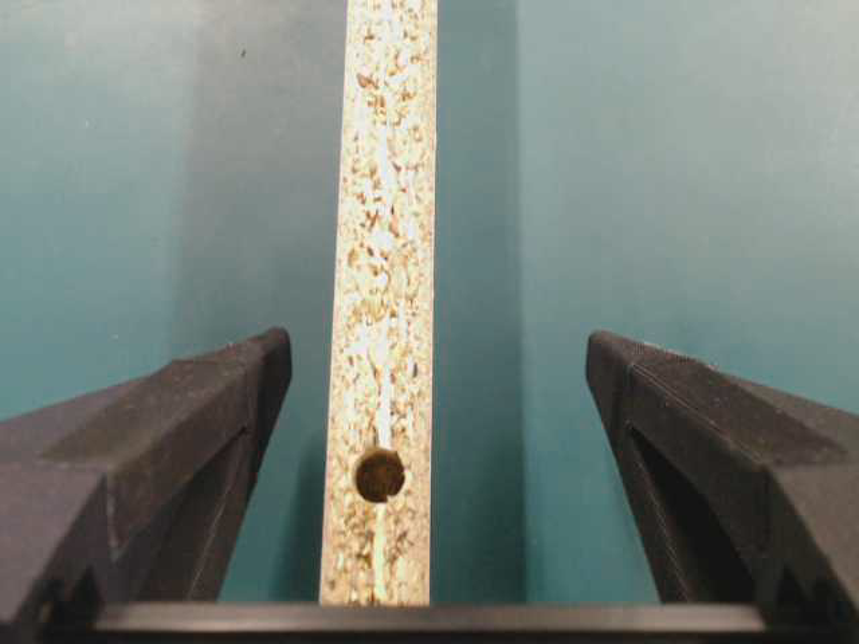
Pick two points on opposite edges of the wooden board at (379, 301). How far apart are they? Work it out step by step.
True size ≈ 1.5 cm
Edge pixels: (334, 301), (432, 303)
Size in the image = √((432 - 334)² + (303 - 301)²) = 98 px
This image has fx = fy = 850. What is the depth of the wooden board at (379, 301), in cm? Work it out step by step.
Distance from the camera = focal length × true size / size in the image = 850 × 1.5 / 98 = 13.0 cm
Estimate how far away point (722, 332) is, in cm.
18.6
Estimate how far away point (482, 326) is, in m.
0.187
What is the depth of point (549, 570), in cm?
17.4
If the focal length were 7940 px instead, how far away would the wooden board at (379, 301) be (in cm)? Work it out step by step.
Distance from the camera = focal length × true size / size in the image = 7940 × 1.5 / 98 = 121.5 cm
